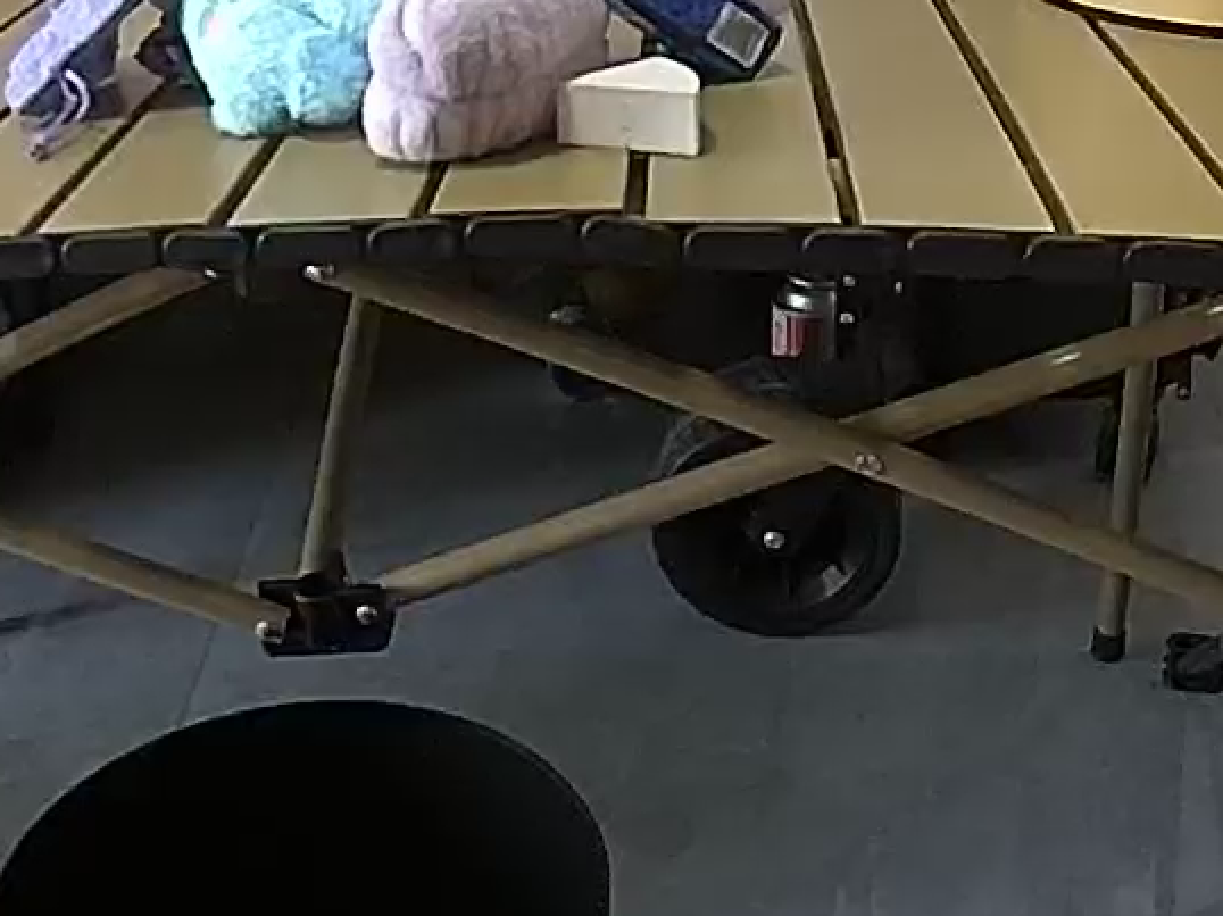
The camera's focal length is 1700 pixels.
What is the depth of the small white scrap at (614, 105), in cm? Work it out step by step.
Real span: about 4.3 cm
Edge pixels: (560, 105), (699, 105)
Span in the image = 699 - 560 = 139 px
Depth = focal length * real span / span in the image = 1700 * 4.3 / 139 = 52.6 cm
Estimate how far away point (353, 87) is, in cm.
52.3
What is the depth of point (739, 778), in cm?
102.0
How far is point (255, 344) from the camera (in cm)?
159.3
